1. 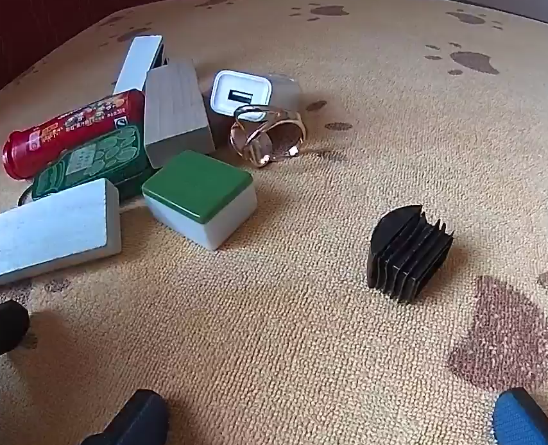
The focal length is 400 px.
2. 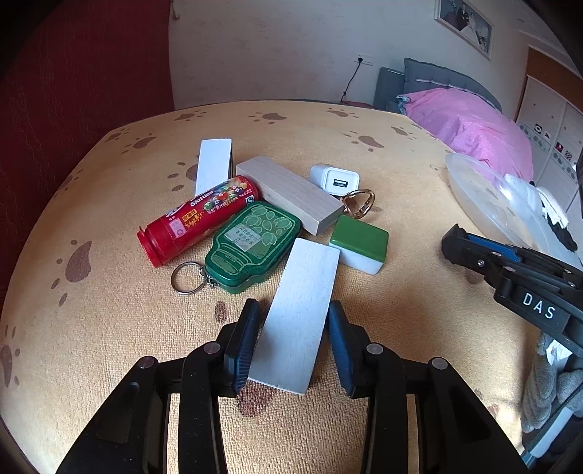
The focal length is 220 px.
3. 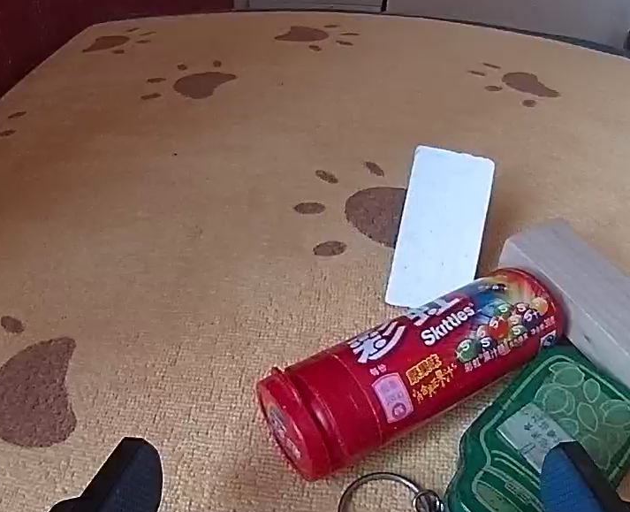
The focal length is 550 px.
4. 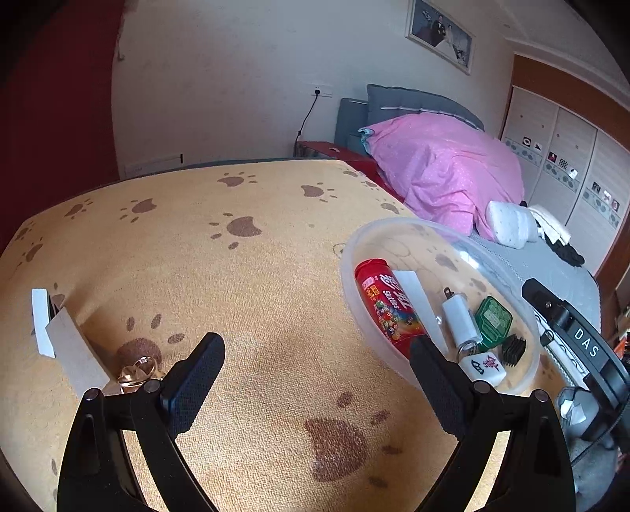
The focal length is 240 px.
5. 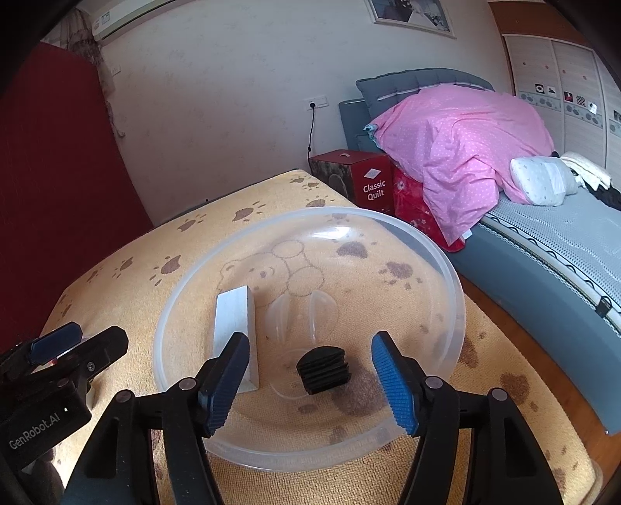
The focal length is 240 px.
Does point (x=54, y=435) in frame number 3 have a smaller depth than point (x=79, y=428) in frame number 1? no
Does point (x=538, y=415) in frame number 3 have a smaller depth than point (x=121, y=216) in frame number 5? yes
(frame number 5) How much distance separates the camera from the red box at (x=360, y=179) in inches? about 47 inches
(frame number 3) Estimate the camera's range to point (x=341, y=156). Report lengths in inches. about 10 inches
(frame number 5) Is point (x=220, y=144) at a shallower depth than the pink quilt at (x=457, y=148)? no
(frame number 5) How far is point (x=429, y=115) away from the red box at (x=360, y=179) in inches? about 21 inches
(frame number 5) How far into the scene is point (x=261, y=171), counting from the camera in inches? about 60 inches
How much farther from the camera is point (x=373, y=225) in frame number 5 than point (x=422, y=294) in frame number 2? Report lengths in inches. 3 inches
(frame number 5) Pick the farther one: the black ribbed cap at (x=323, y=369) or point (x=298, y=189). point (x=298, y=189)
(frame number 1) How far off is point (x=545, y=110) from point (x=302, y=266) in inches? about 8 inches
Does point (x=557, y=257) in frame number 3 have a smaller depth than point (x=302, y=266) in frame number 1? no
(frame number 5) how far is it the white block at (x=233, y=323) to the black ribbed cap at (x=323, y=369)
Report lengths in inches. about 3 inches
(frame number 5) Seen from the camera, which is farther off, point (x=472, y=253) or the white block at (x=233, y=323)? point (x=472, y=253)
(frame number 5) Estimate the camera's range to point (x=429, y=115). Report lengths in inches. about 35 inches
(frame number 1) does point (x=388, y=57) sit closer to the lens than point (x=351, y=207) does no
